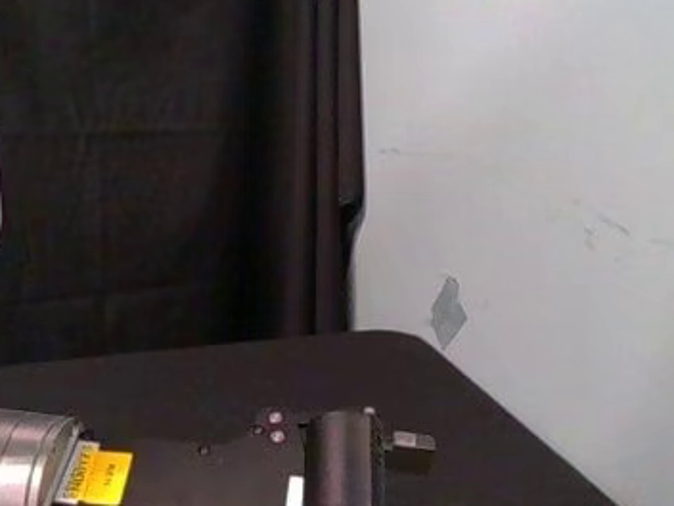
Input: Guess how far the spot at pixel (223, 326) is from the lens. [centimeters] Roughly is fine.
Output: Roughly 101cm.
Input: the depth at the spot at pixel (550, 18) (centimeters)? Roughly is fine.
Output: Roughly 59cm.
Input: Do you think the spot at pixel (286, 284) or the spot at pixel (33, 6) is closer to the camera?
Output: The spot at pixel (33, 6).
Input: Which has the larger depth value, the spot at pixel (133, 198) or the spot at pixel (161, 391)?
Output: The spot at pixel (133, 198).
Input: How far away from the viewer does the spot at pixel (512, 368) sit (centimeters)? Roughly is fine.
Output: Roughly 66cm.
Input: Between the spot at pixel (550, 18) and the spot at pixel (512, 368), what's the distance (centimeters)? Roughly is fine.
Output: Roughly 29cm.
